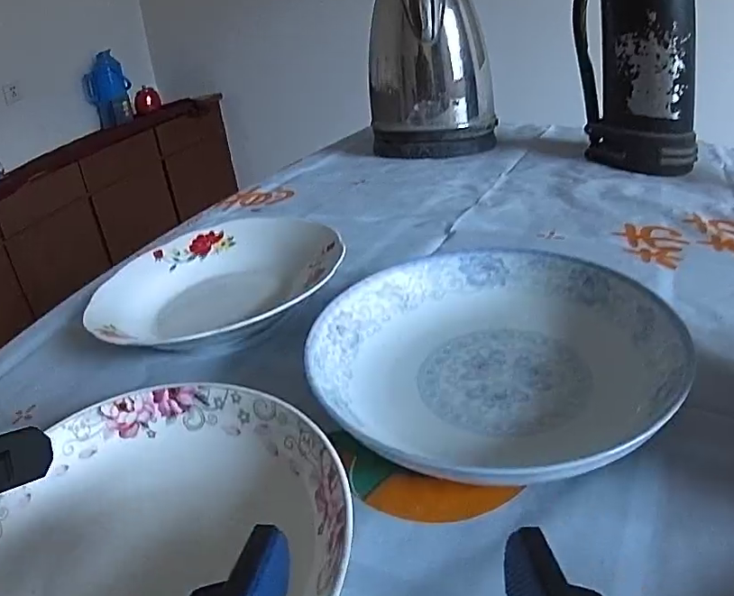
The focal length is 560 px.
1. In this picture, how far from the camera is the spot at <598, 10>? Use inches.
approx. 60.3 in
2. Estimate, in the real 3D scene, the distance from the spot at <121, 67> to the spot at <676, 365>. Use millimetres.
approx. 2840 mm
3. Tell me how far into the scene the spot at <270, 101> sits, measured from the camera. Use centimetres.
approx. 233.9 cm
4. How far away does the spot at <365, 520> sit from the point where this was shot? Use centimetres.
approx. 19.7 cm
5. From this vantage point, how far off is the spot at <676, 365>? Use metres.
approx. 0.214 m
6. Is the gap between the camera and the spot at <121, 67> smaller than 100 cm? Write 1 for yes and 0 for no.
0
